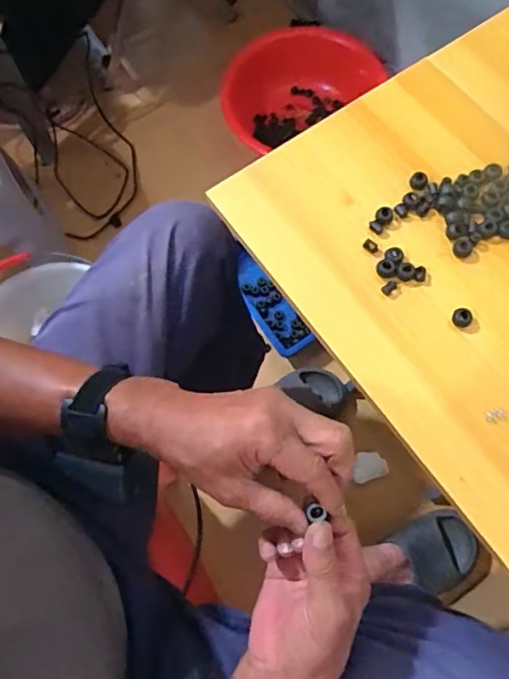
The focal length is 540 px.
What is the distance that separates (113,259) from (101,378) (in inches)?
7.63

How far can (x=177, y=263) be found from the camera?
530 millimetres

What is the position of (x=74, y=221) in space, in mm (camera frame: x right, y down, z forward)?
(-355, -233, 1066)

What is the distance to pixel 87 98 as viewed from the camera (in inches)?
44.63

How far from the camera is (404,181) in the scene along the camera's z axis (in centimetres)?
51.7

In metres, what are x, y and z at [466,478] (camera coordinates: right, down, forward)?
(0.174, 0.115, 0.445)

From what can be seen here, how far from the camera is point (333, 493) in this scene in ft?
1.15

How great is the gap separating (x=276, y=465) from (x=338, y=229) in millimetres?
253

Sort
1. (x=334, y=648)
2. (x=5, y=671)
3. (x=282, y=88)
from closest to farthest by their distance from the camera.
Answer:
(x=5, y=671) < (x=334, y=648) < (x=282, y=88)

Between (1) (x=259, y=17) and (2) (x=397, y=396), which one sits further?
(1) (x=259, y=17)

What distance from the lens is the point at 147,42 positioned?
1167 millimetres

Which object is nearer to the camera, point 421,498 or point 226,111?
point 421,498

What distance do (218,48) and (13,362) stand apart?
1004mm

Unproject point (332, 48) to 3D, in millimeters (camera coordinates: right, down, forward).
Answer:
(157, -586, 1090)

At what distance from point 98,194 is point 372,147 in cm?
70.6

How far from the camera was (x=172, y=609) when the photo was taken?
521 mm

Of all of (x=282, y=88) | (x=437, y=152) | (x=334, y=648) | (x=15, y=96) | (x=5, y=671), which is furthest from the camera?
(x=282, y=88)

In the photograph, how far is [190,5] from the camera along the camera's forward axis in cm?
117.3

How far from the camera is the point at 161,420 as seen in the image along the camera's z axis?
37.0cm

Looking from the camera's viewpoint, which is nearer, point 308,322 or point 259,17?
point 308,322

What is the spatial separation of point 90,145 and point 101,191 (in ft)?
0.39

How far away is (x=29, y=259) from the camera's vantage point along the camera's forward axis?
33.74 inches

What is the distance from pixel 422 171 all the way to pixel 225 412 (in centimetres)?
32.3
